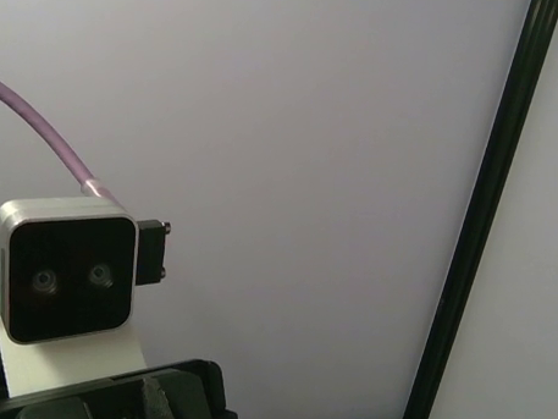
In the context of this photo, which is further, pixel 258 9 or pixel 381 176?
pixel 381 176

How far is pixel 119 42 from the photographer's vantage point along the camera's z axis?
563 mm

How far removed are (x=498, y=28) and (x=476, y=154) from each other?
18.0 cm

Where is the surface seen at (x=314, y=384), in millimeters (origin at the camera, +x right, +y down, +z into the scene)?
(53, 277, 856)

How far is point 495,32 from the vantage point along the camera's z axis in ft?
2.589

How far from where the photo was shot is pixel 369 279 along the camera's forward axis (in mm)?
835

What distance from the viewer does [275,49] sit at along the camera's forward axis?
649 millimetres

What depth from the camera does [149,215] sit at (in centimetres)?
64.2

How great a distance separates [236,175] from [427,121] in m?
0.296

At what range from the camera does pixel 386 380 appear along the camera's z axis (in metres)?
0.927

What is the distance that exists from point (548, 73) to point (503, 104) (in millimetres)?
69

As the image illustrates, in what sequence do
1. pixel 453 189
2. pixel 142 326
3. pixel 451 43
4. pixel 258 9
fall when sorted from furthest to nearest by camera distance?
1. pixel 453 189
2. pixel 451 43
3. pixel 142 326
4. pixel 258 9

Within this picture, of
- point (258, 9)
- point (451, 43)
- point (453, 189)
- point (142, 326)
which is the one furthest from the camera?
point (453, 189)

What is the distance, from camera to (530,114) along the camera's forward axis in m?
0.809

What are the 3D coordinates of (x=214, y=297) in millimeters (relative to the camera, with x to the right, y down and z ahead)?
(-90, 121, 722)

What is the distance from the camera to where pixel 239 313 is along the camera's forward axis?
74.8cm

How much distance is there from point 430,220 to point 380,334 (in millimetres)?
198

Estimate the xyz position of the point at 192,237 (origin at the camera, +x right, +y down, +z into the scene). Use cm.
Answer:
(-11.3, 3.7, 67.8)

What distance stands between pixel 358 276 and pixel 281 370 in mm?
185

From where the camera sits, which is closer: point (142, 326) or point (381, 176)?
point (142, 326)

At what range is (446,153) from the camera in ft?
2.695

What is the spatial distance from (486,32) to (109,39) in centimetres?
52.3

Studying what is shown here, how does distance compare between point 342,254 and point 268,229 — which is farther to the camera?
point 342,254
